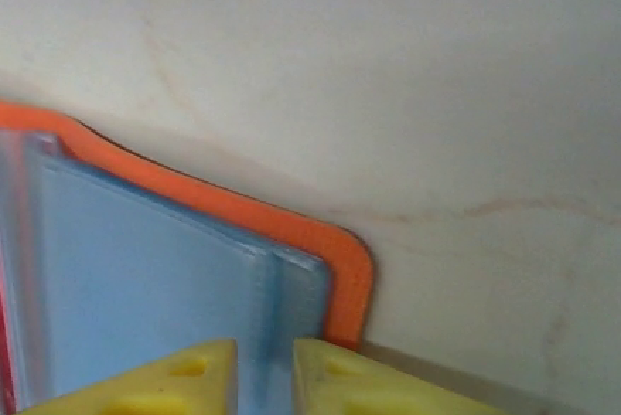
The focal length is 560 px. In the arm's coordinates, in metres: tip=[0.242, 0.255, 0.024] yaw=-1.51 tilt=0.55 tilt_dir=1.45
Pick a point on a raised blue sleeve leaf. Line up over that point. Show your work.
Raised blue sleeve leaf: at (289, 281)
Going straight down, the gripper lands at: (281, 348)
Error right in the picture ≈ 0.001 m
Error up in the picture ≈ 0.013 m
Picture right, in the arm's axes = (cos(yaw), sin(yaw)) = (cos(-1.51), sin(-1.51)) = (0.061, -0.998)
Picture up, in the arm's axes = (-sin(yaw), cos(yaw)) = (0.998, 0.061)
Move = error right × picture right + error up × picture up = 0.001 × (0.061, -0.998) + 0.013 × (0.998, 0.061) = (0.013, 0.000) m
New position = tip + move = (0.242, 0.255) + (0.013, 0.000) = (0.255, 0.255) m
Length of the move = √(0.013² + 0.000²) = 0.013 m
Lined up before the move (within 0.02 m)? 0.013 < 0.02, so yes
